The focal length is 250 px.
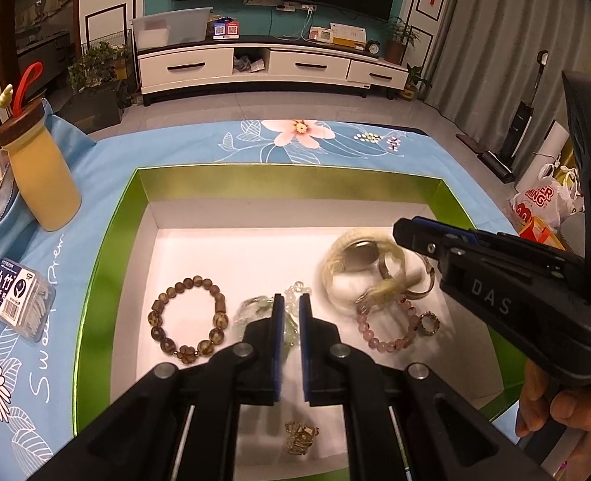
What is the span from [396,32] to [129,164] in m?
2.376

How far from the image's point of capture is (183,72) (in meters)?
1.205

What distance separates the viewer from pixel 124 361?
125 mm

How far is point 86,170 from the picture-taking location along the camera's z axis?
253 mm

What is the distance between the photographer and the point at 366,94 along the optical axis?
183.0cm

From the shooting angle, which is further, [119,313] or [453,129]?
[453,129]

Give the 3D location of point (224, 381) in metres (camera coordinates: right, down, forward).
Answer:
(-0.020, 0.041, 0.063)

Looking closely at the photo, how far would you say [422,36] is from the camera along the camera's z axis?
160.0cm

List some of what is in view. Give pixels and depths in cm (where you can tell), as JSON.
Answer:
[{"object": "green-walled box", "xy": [114, 239], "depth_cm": 13.1}, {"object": "toothpick box", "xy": [17, 301]}, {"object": "small ring", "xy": [429, 323]}, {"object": "gold trinket", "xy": [301, 437], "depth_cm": 12.4}, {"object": "cream watch", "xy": [357, 263], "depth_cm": 22.0}, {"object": "yellow bottle", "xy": [43, 181]}]

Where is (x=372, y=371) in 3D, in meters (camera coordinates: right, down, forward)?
(0.023, 0.040, 0.067)

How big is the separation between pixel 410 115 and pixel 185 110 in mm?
1717

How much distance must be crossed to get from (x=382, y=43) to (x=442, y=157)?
80.27 inches

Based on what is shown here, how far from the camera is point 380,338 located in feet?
0.604

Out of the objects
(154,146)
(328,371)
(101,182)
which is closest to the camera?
(328,371)

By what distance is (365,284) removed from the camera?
213 millimetres

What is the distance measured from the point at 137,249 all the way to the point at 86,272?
0.251ft

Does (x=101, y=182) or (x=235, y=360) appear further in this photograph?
(x=101, y=182)

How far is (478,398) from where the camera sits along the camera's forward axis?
14.3 centimetres
